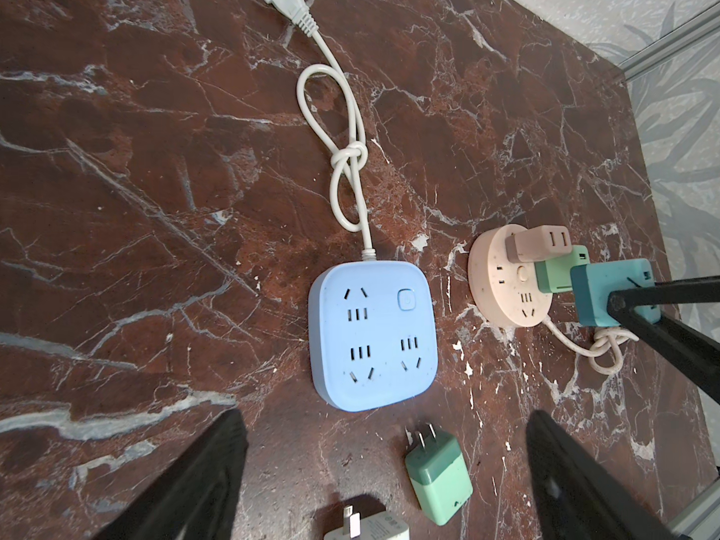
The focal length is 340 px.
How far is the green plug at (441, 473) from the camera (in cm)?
27.0
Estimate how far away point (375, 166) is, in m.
0.32
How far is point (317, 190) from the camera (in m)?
0.28
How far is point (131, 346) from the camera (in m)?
0.20
